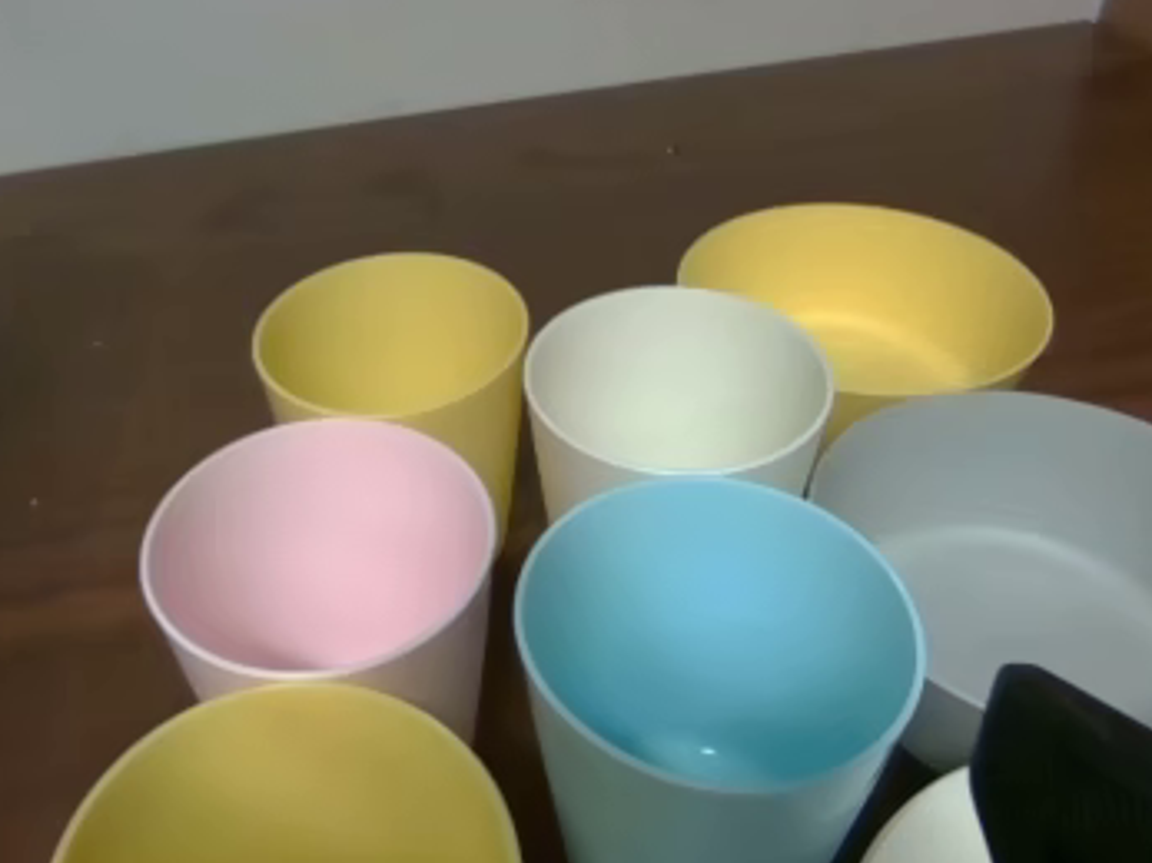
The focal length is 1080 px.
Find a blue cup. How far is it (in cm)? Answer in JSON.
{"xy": [715, 622], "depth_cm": 25.2}
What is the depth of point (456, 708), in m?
0.233
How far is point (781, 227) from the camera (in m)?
0.408
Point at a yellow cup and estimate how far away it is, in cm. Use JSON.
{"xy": [297, 824], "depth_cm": 21.1}
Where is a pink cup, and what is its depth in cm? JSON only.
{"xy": [327, 532], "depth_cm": 27.5}
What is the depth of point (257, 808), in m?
0.206
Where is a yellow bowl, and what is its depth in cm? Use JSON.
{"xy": [393, 340], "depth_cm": 33.4}
